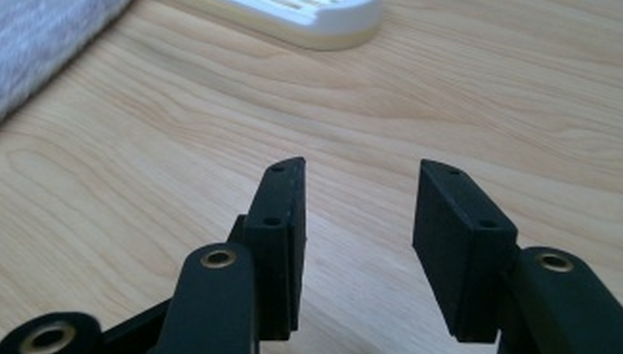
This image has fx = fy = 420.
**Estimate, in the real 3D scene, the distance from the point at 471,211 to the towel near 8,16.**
approx. 28.9 centimetres

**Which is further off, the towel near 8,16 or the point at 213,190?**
the towel near 8,16

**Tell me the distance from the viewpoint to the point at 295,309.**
approx. 8.1 centimetres

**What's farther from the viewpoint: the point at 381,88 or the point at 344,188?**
the point at 381,88

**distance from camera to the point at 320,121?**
approx. 19.8 centimetres

